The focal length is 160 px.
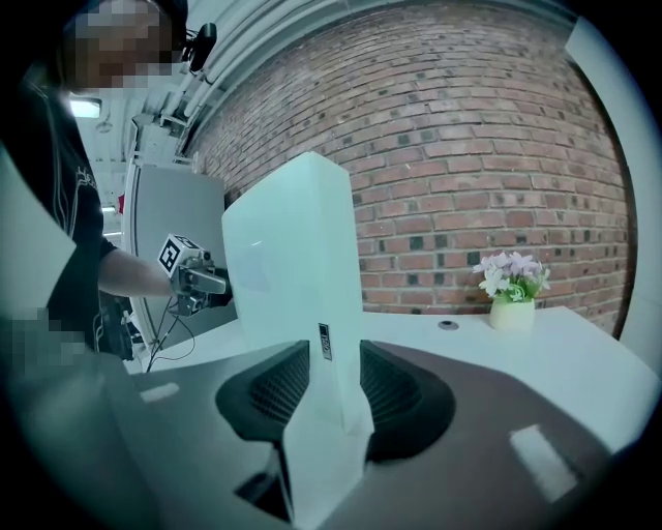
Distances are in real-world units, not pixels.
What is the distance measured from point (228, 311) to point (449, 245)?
3.685 ft

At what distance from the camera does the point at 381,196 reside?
0.490 metres

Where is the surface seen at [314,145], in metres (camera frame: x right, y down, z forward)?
(-0.064, -0.502, 0.568)

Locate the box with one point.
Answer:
(301, 311)

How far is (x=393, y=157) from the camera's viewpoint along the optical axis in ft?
1.466

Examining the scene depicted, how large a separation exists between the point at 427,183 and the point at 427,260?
0.800ft

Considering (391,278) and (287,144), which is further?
(287,144)

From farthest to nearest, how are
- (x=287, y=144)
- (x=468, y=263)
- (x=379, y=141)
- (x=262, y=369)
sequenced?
(x=287, y=144)
(x=379, y=141)
(x=468, y=263)
(x=262, y=369)

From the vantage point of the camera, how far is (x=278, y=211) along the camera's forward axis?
0.441 ft

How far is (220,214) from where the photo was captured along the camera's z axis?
0.807m

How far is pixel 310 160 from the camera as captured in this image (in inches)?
4.50

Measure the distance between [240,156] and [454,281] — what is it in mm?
1272

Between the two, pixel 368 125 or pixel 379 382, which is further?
pixel 368 125

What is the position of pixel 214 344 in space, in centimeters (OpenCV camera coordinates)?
(-36.2, 25.1, 39.5)

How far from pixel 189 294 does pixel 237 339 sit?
0.843ft

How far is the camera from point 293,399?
0.271 feet

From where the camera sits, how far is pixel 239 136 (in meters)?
0.793

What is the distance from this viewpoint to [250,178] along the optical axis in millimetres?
773
